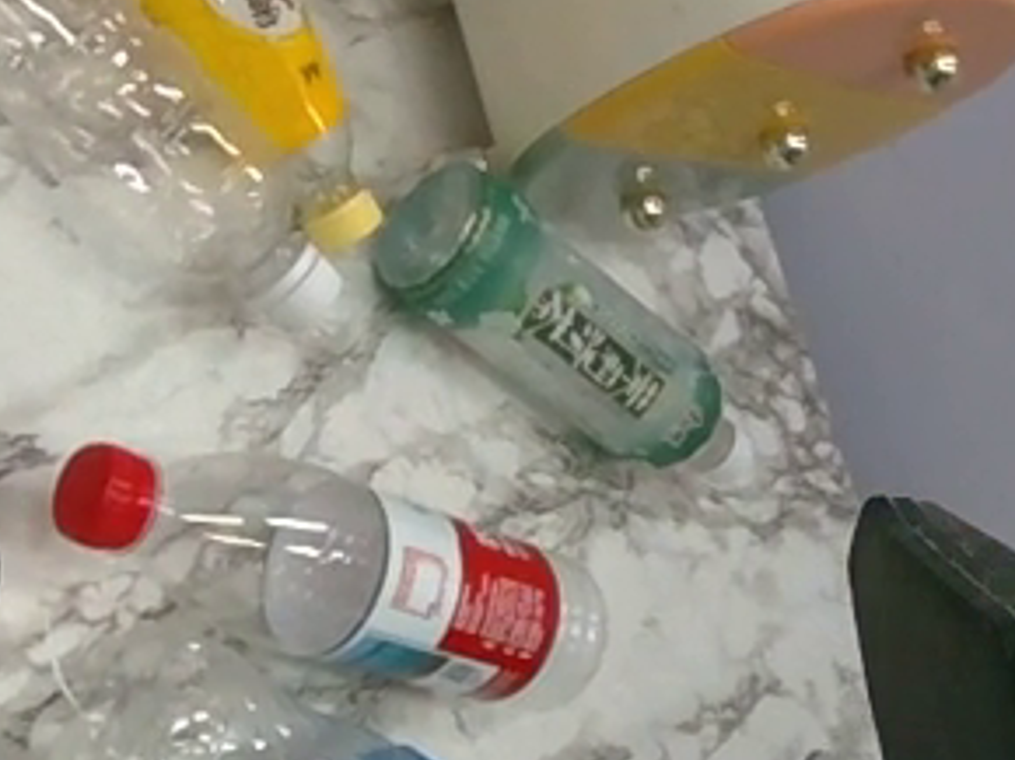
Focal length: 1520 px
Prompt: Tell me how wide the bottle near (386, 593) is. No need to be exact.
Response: It's about 6 cm across.

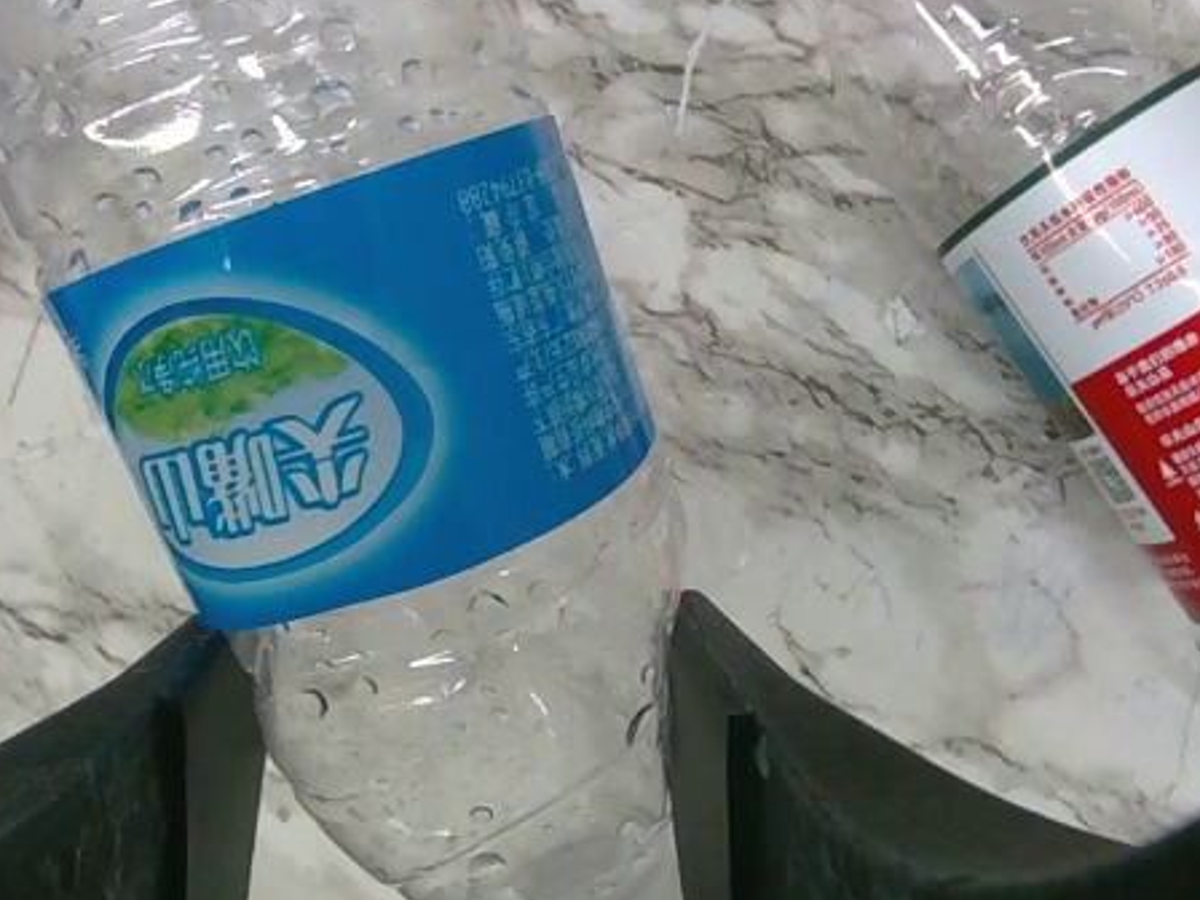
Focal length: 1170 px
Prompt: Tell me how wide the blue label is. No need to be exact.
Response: It's about 5 cm across.

